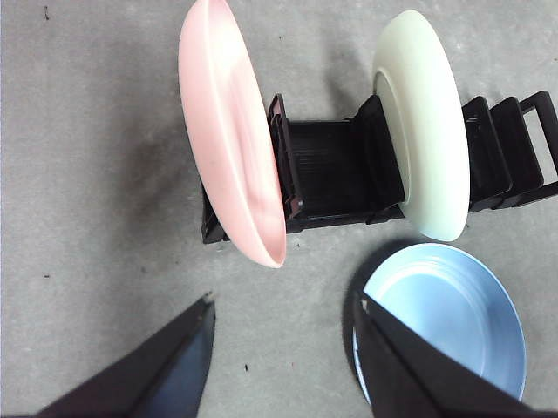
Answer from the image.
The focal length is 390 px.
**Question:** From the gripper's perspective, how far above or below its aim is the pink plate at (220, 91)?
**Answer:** 5.6 cm up

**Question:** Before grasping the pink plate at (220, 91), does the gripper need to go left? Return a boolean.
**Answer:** true

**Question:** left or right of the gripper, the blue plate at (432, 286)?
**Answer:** right

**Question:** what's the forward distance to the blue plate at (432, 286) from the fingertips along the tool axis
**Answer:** 26.6 cm

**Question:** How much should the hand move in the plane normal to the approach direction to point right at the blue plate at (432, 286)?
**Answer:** 15.7 cm right, 15.7 cm down

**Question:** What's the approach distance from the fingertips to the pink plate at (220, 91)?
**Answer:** 11.5 cm

